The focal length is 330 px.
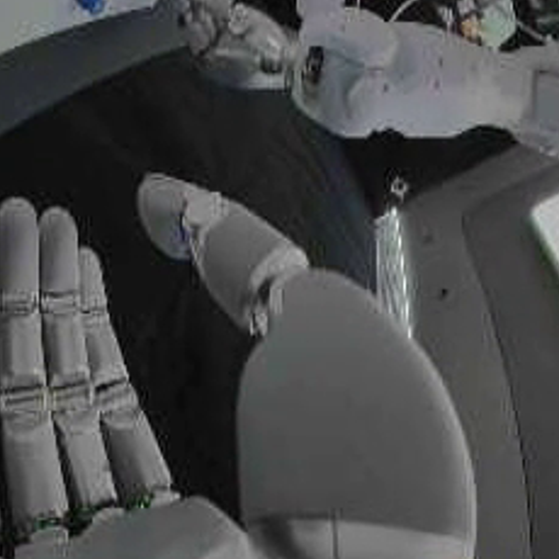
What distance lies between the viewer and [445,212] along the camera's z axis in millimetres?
2489

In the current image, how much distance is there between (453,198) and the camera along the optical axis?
8.258 feet

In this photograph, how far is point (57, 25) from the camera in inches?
8.14

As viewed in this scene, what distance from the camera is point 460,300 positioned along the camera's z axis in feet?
6.560

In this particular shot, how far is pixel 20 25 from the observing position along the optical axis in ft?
0.538

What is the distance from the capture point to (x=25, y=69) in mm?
224

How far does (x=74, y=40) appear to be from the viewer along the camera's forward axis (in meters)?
0.267

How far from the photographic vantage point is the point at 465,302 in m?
1.965
